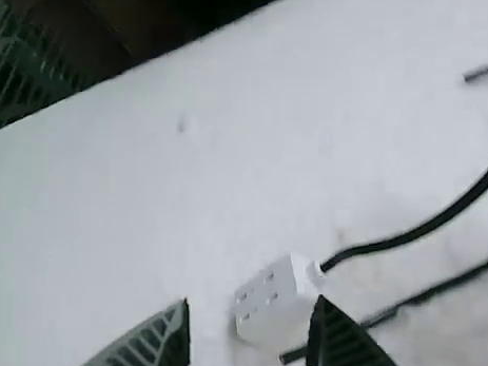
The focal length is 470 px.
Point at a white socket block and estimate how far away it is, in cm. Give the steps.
Location: (272, 306)
Opposite edges: (261, 347), (288, 255)
Size in the image = √((288 - 261)² + (347 - 255)²) = 96 px
Physical size ≈ 5.0 cm
Depth = focal length · physical size / size in the image = 470 · 5.0 / 96 = 24.5 cm
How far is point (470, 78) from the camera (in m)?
0.290
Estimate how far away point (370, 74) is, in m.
0.330
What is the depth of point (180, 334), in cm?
11.5
